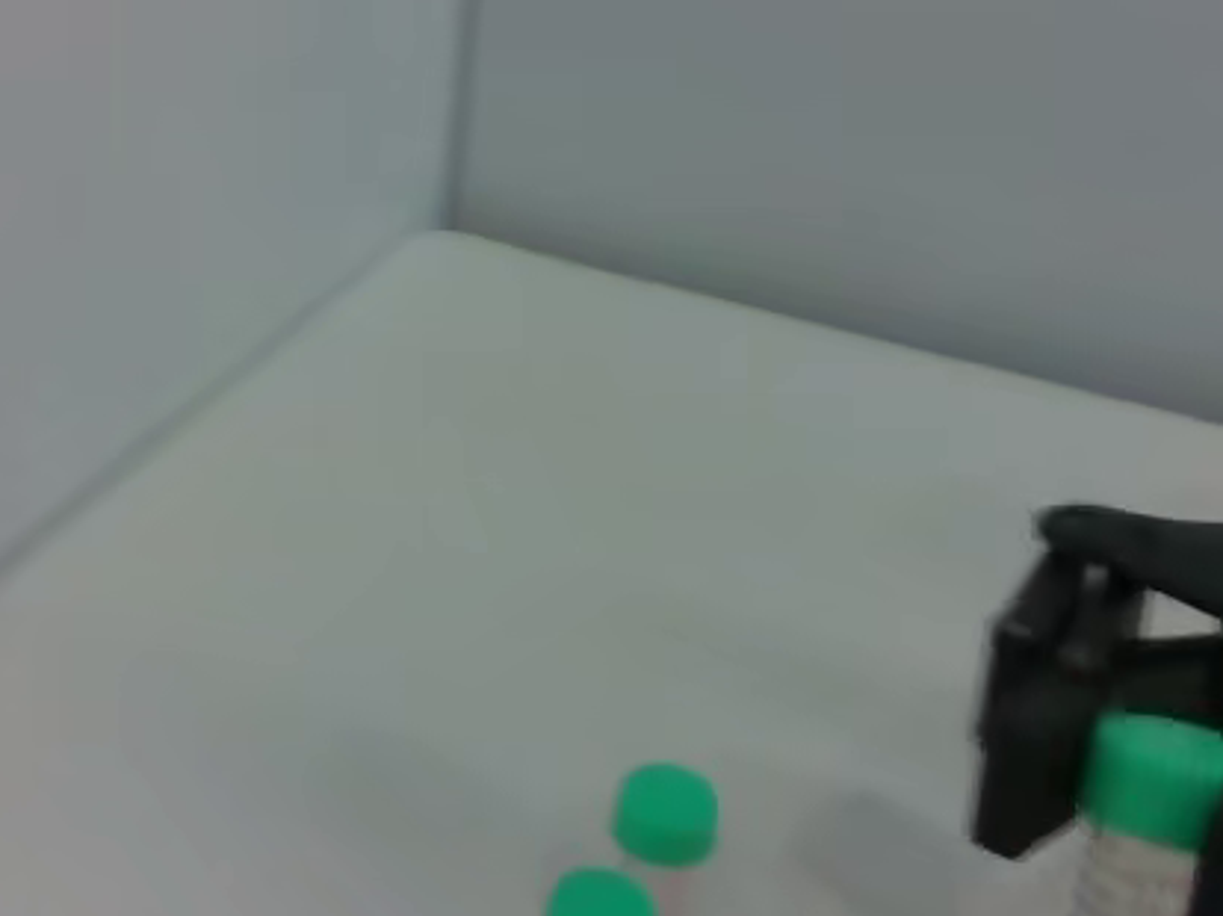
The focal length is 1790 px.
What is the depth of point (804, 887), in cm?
51.2
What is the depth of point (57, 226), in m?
0.558
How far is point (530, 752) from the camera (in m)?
0.550
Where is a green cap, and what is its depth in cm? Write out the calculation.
Pixel: (663, 808)
Opposite edges: (664, 763), (664, 867)
Apparent span = 867 - 763 = 104 px
Physical span: about 2.2 cm
Distance = focal length * physical span / apparent span = 1790 * 2.2 / 104 = 37.9 cm
